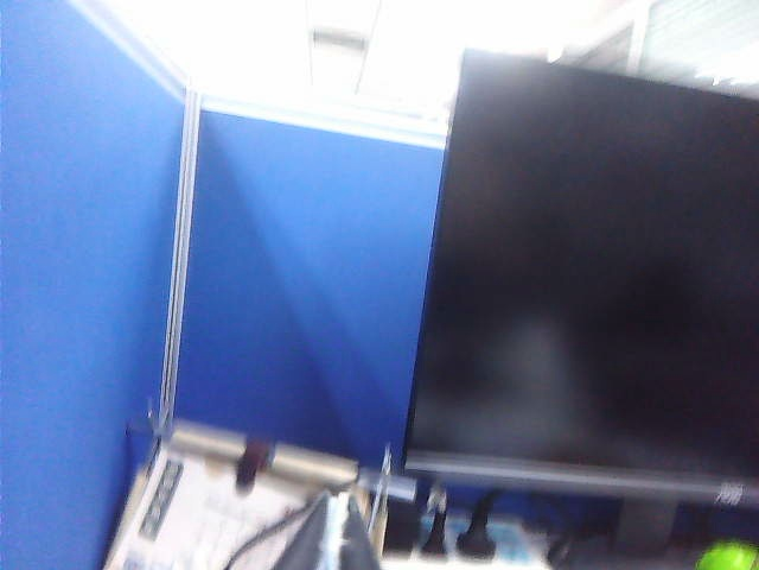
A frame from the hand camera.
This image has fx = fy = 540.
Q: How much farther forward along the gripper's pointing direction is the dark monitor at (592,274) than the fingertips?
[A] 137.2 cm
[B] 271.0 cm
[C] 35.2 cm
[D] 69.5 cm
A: C
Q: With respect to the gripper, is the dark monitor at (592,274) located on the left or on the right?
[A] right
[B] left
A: A
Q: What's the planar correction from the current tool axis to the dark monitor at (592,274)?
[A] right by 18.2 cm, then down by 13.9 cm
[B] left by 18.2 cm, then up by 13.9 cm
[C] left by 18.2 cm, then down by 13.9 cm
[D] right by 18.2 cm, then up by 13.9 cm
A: A
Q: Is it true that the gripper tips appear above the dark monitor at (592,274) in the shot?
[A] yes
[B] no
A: B
